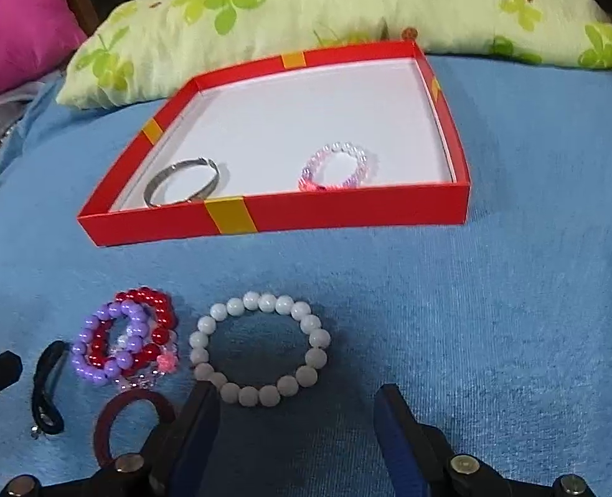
Checking the spot at column 11, row 184 against the spot at column 320, row 341, the farther from the camera turns out to be the spot at column 11, row 184.
Taking depth into account, the spot at column 11, row 184 and the spot at column 355, row 463 are 614 mm apart.
Looking at the spot at column 203, row 491 and the spot at column 460, row 93, what sits nearer the lens is the spot at column 203, row 491.
Going straight from the spot at column 320, row 341 to the spot at column 609, row 385 covers 142 mm.
Along the camera's viewing axis, the spot at column 178, row 27 is 428 mm out.
The spot at column 609, row 385 sits 127 mm from the camera.
A string stretched from the spot at column 203, row 491 to the spot at column 460, row 93 would measure 375 mm.
